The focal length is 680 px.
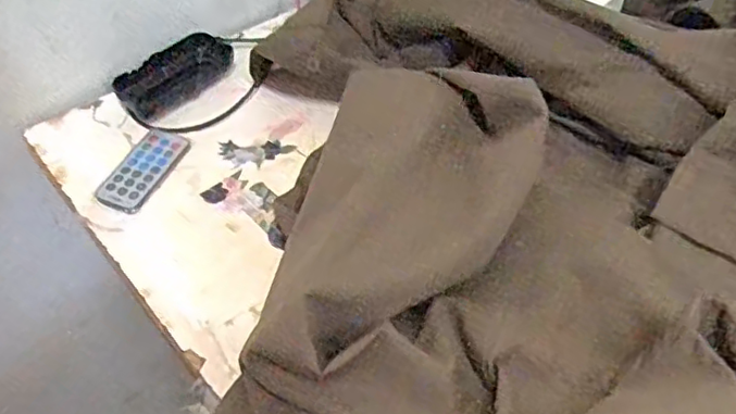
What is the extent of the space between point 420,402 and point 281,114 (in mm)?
299

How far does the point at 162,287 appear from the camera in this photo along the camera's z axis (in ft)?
1.48

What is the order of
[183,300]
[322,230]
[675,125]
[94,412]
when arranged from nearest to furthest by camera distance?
[322,230] → [183,300] → [675,125] → [94,412]

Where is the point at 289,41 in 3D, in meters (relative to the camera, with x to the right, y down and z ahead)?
(-0.064, -0.132, 0.544)

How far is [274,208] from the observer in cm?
49.7

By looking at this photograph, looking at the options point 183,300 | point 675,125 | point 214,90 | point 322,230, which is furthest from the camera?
point 214,90

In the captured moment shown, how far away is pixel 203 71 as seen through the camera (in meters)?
0.58

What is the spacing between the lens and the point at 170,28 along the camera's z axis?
601 millimetres

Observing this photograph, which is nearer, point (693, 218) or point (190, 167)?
point (693, 218)

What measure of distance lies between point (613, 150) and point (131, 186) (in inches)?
13.92

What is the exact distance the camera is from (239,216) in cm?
49.3

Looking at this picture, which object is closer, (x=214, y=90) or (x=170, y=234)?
(x=170, y=234)

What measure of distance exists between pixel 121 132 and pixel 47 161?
0.219 feet

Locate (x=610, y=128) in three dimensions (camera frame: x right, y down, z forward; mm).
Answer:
(168, -55, 503)

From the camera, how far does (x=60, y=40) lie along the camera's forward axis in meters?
0.53

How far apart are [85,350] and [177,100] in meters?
0.41

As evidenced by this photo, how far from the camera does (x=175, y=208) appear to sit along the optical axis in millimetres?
494

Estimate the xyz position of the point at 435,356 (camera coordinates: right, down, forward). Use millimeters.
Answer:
(33, 75, 346)

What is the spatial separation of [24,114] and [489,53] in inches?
15.22

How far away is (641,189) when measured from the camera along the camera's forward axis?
482 mm

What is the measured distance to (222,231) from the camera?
480mm

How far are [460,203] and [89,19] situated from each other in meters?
0.35

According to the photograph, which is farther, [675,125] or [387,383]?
[675,125]
